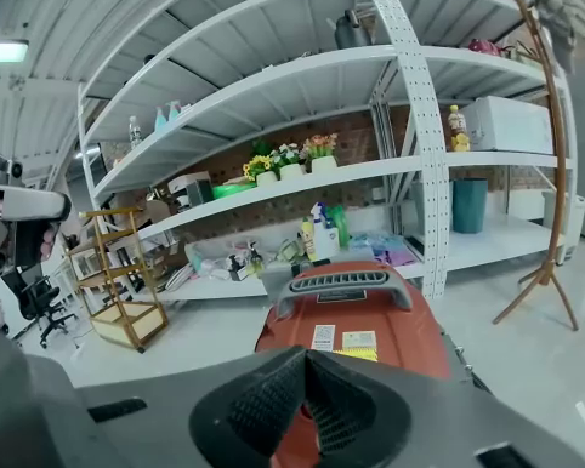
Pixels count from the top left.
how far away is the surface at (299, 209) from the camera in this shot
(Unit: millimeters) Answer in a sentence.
The distance between the lens and the surface at (299, 209) is 1389 mm.
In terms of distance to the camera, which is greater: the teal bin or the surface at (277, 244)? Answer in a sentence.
Ranking the teal bin and the surface at (277, 244) by depth, the farther comes out as the surface at (277, 244).
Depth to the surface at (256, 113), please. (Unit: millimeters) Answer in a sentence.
From where the picture was taken, the surface at (256, 113) is about 942 mm away.
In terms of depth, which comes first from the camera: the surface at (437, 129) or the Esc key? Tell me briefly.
I can't see the Esc key here.
